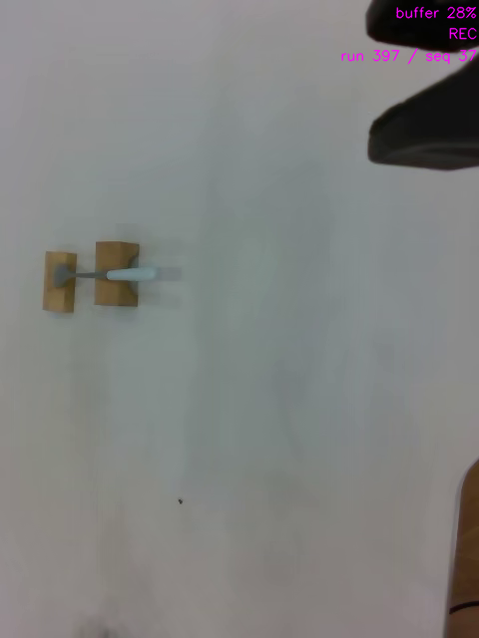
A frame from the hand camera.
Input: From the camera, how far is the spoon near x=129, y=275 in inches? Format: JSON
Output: {"estimate_in": 21.9}
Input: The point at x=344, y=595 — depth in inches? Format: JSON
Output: {"estimate_in": 18.7}
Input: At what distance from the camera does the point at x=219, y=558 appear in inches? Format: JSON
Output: {"estimate_in": 20.9}
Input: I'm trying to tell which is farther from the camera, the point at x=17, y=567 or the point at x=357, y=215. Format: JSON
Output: {"estimate": "point at x=17, y=567"}
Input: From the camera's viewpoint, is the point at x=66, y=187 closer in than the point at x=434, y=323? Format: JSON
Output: {"estimate": false}
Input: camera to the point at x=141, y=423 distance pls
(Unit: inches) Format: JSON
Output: {"estimate_in": 22.7}
